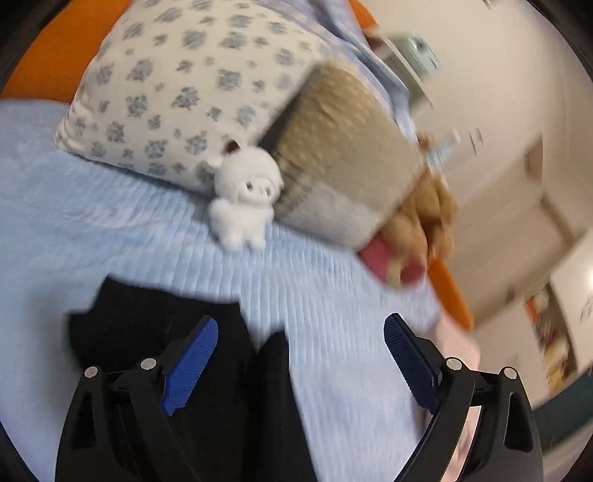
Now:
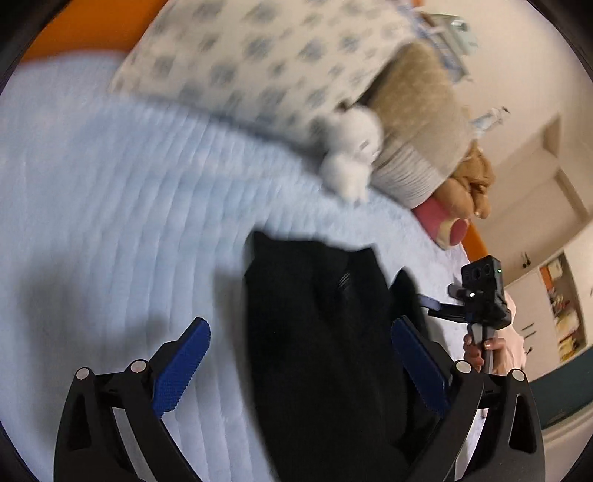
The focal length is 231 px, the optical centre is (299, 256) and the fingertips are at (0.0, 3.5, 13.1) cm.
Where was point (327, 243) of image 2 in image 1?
[179, 293]
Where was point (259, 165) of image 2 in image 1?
[148, 214]
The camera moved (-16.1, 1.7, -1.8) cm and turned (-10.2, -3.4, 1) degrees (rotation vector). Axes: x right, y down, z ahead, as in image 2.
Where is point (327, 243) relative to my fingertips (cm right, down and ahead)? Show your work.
Same point in image 1: (179, 293)
Lens distortion: too large to triangulate
Depth by eye ~ 28.6 cm
Right of the camera = (x - centre x) * depth / focal length = (327 - 299) * 28.6 / 231 = 3.5 cm
Down from the camera = (y - centre y) * depth / focal length = (243 - 256) * 28.6 / 231 = -1.6 cm
Offset = (right, down, depth) - fingertips = (3.5, -1.6, 28.6) - (0.0, 3.5, 13.1) = (3.5, -5.1, 15.5) cm
Would closing now pinch that exact spot? no
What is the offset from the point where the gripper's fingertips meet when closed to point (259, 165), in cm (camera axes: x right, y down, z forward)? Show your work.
Same point in image 1: (148, 214)
Lens distortion: too large to triangulate
Depth by eye ~ 29.6 cm
Right of the camera ~ -5.5 cm
Down from the camera ~ -12.6 cm
Offset = (right, down, depth) - fingertips = (-5.5, -12.6, 29.6) - (0.0, 3.5, 13.1) = (-5.5, -16.1, 16.5) cm
Would closing now pinch that exact spot? no
